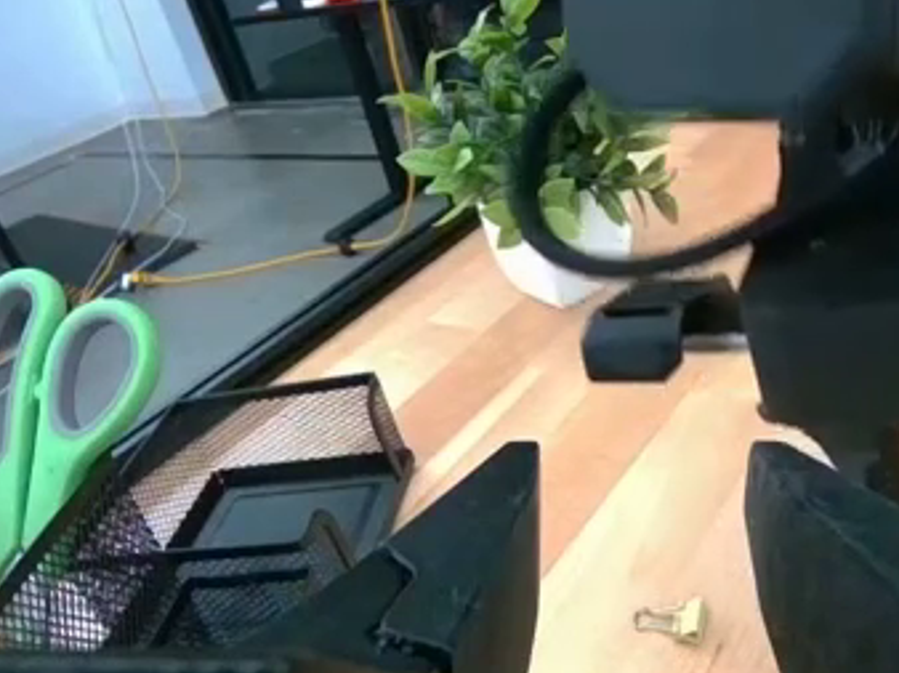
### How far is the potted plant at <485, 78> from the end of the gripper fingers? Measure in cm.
42.5 centimetres

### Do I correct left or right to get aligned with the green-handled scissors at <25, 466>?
left

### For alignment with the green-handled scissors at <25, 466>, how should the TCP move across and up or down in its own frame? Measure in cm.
18.3 centimetres to the left, 7.8 centimetres down

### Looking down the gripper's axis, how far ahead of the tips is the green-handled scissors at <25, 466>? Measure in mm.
153 millimetres

